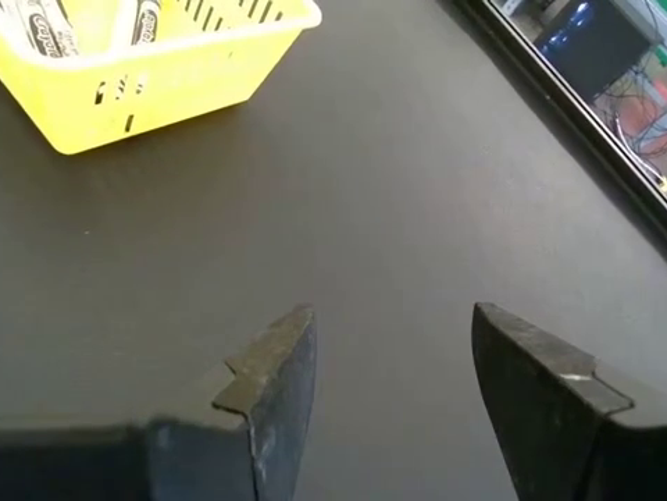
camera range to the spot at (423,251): 226 mm
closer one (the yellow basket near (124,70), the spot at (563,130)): the yellow basket near (124,70)
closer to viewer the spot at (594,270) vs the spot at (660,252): the spot at (594,270)
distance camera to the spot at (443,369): 195 mm
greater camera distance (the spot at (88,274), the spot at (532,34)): the spot at (532,34)
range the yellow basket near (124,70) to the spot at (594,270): 279 mm
